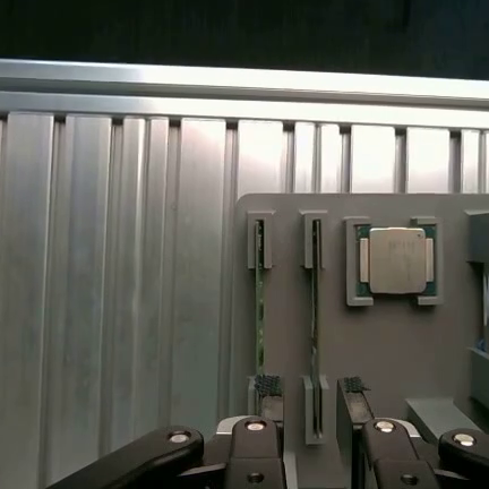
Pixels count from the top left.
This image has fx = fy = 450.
(1) Before I do anything, I need to know how wide the processor chip at 396,250 is. Report lengths in cm. Digits only.
Solution: 3.8
(2) I'd like the distance from the camera to the processor chip at 396,250. Report lengths in cm. Digits only.
Solution: 29.2
